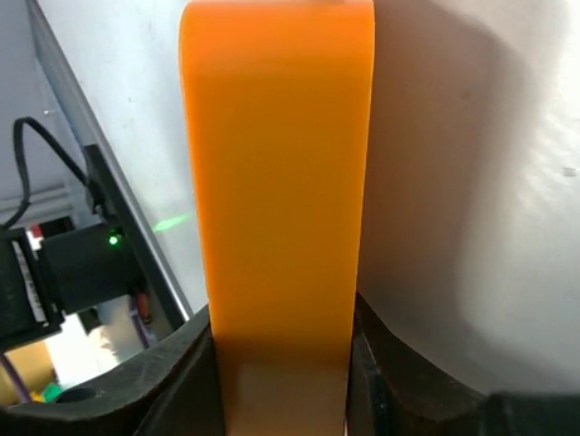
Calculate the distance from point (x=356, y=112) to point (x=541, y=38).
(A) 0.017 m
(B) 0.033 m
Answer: B
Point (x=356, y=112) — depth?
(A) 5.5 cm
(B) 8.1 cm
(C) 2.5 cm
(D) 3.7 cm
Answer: B
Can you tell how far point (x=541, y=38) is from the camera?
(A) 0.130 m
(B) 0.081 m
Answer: B
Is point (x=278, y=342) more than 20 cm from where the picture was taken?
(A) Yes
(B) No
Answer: B
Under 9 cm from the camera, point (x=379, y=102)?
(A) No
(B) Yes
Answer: A
